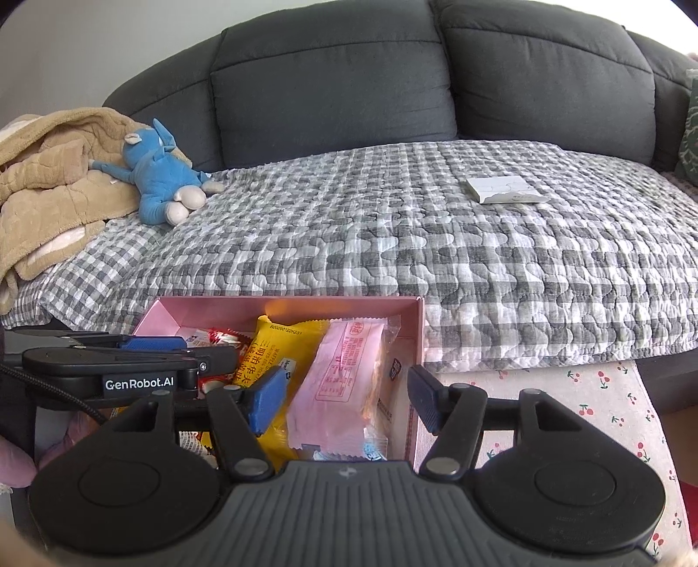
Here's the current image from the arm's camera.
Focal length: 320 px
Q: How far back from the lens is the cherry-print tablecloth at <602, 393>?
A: 20.0 centimeters
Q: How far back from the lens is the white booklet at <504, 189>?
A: 33.3 centimeters
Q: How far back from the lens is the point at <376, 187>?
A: 42.7 centimeters
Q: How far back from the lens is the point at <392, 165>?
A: 51.6 centimeters
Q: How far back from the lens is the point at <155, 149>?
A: 59.8 centimeters
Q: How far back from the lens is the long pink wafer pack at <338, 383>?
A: 16.0 centimeters
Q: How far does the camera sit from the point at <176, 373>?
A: 13.4 centimeters
